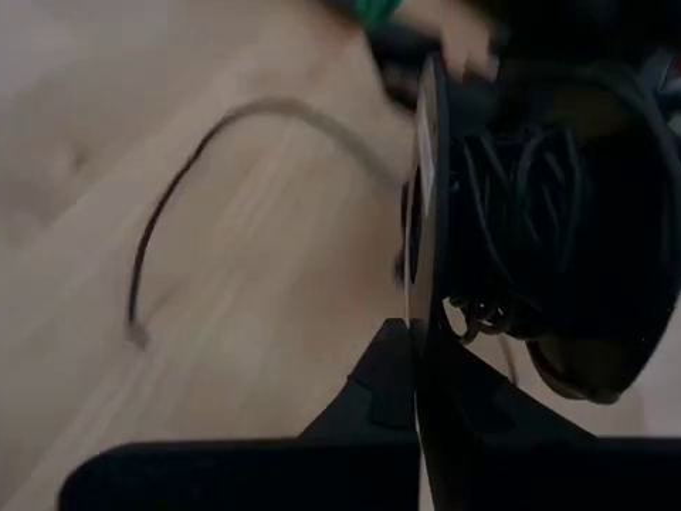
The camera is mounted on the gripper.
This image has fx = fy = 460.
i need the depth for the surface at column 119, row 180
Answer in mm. 185 millimeters
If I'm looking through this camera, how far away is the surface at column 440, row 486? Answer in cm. 8 centimeters
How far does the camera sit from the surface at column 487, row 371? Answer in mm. 75 millimeters
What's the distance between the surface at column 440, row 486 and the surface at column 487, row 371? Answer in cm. 2 centimeters
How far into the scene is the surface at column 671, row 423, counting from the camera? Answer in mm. 270 millimeters
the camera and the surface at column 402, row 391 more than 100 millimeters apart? No
